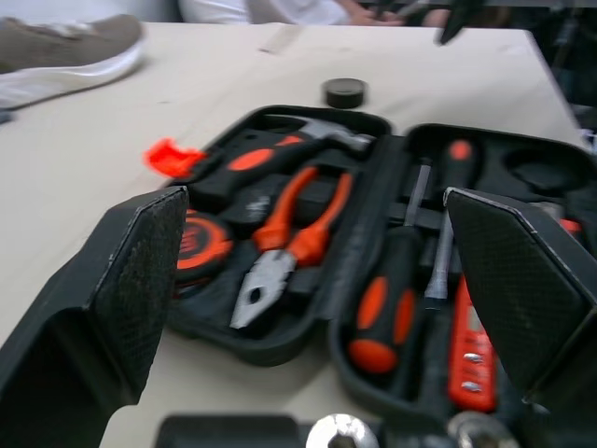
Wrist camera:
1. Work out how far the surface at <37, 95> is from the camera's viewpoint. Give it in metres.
About 0.481 metres from the camera.
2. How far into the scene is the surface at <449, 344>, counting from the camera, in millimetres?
Looks like 177 millimetres.
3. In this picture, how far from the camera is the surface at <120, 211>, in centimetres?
It's 7.2 centimetres away.
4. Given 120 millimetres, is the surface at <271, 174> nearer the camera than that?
No.
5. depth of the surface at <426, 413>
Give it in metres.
It's roughly 0.152 metres from the lens.
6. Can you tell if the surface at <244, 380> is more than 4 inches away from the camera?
Yes.
